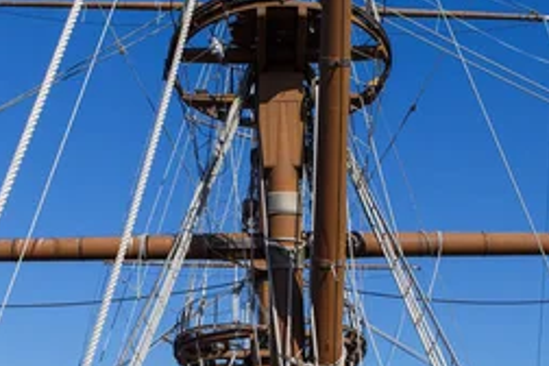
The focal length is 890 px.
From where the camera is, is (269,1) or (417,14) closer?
(269,1)

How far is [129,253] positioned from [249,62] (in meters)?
5.95

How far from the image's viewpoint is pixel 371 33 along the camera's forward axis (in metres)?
10.7

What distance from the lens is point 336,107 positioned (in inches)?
307

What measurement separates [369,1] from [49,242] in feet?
24.5

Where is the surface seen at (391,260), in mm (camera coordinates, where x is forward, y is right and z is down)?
(10785, 1427, 949)

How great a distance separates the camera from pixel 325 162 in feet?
25.9

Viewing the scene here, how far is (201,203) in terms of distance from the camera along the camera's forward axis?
40.0 feet

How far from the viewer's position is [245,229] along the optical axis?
46.2 feet

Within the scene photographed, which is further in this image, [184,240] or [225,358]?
[225,358]

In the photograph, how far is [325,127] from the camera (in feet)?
25.8

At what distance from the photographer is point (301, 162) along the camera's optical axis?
1016cm

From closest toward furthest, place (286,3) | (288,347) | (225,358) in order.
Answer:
(288,347) → (286,3) → (225,358)

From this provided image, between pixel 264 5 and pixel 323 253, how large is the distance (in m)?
3.42

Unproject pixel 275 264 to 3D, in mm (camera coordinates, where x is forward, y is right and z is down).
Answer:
(9507, 13, 883)

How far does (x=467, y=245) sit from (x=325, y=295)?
7.79 metres

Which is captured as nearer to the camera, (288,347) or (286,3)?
(288,347)

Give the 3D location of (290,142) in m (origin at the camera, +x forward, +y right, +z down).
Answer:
(10.11, 0.19, -0.45)

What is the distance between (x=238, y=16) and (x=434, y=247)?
643cm

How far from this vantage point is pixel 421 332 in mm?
10401

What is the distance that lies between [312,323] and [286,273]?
943mm

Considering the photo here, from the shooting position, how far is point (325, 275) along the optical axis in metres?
8.20

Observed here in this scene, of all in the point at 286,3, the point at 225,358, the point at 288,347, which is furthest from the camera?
the point at 225,358
